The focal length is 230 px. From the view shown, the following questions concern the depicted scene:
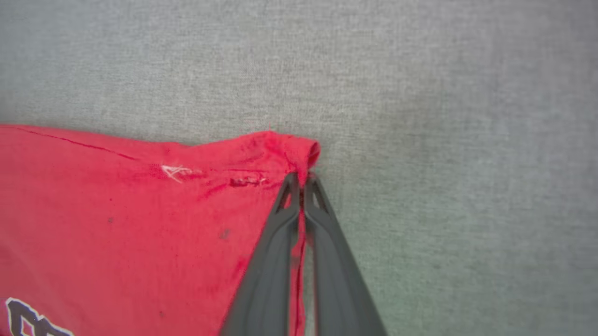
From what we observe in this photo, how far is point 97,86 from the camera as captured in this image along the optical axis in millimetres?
150

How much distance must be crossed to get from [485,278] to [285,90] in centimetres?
13.2

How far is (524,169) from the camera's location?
99 millimetres

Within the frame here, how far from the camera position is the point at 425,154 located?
0.350 ft

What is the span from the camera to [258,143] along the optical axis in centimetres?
11.6

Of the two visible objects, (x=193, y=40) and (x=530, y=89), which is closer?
(x=530, y=89)

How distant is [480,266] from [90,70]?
259 mm

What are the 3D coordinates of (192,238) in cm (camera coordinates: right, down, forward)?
(-5.7, 4.0, 12.2)

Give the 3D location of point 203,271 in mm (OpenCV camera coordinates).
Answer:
(-50, 57, 120)

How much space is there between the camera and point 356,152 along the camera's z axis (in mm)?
112

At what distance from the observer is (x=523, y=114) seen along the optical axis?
0.330 feet

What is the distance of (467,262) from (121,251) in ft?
0.604

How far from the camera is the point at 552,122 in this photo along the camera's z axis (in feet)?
0.322

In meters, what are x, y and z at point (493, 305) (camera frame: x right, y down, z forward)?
(0.089, 0.064, 0.099)

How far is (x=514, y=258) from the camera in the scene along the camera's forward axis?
9.8 cm

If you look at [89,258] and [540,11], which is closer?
[540,11]

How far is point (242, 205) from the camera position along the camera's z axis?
4.61 inches

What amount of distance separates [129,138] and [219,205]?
7.6 cm

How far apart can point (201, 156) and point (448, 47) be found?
5.40 inches

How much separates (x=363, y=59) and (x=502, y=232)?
0.343 feet

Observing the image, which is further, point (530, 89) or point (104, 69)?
point (104, 69)
